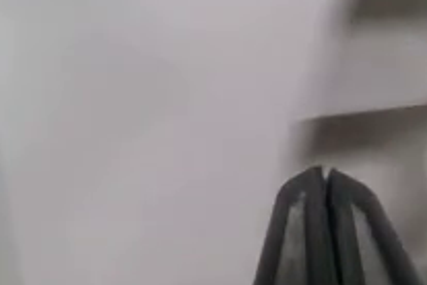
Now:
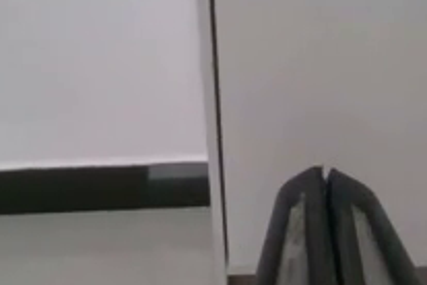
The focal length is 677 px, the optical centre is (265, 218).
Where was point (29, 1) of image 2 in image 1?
out of view
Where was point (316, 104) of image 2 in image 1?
out of view
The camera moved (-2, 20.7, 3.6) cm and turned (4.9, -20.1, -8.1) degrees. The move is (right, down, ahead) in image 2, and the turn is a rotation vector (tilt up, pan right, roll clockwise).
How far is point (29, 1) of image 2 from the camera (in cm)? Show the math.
In image 1: out of view, so can't triangulate
Depth by eye ≈ 69.7 cm
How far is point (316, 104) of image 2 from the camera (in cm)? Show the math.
In image 1: out of view, so can't triangulate
Depth by eye ≈ 51.4 cm
